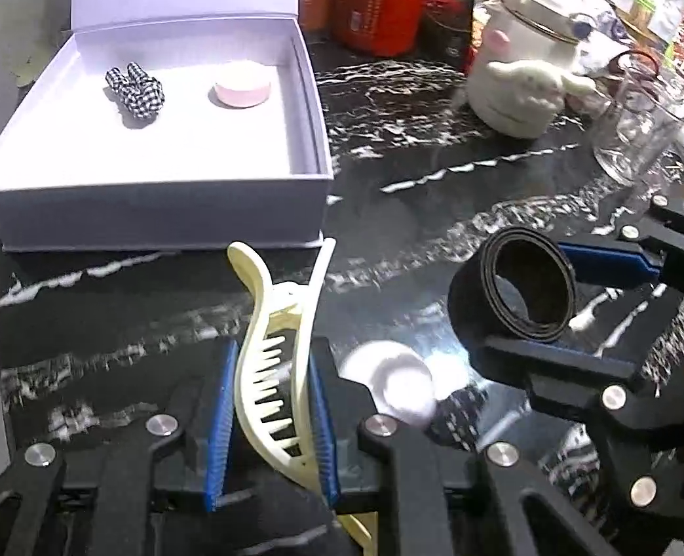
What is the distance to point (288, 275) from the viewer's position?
9.42 inches

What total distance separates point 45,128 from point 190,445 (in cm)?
30.8

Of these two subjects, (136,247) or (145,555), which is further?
(136,247)

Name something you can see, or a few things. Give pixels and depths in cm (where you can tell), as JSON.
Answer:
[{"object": "white box", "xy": [152, 207], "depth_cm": 20.1}, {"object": "hair clip", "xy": [277, 364]}]

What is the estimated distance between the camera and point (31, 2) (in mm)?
301

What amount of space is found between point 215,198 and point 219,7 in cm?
22.7

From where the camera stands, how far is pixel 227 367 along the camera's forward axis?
102 millimetres

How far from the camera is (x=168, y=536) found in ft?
0.495

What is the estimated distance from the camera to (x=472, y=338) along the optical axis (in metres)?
0.122

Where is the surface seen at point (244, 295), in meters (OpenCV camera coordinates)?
(-0.056, 0.010, 0.227)

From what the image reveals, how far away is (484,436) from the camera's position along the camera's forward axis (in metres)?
0.206

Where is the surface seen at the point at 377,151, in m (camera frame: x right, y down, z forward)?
(0.030, -0.100, 0.313)

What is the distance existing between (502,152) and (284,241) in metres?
0.233

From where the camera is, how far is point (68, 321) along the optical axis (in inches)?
7.66

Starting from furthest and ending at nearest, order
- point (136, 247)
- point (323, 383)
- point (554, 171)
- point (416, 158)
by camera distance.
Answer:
point (554, 171) > point (416, 158) > point (136, 247) > point (323, 383)

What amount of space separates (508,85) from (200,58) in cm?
28.8

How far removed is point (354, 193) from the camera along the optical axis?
28.4cm

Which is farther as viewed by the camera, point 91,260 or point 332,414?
point 91,260
